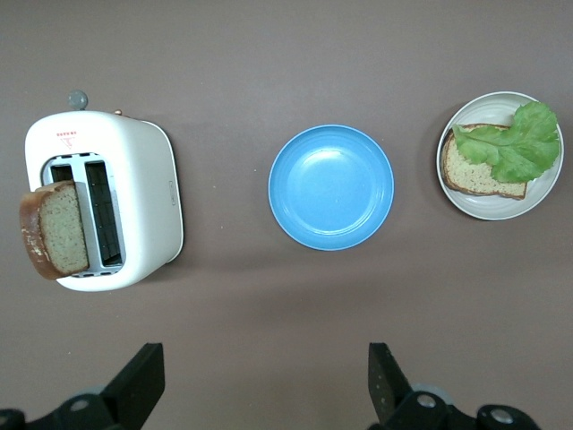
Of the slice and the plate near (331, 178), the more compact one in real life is the slice.
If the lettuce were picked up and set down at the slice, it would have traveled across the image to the left.
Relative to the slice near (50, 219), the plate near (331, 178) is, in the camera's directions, 326 mm right, 65 mm up and 193 mm forward.
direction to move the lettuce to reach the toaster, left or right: left
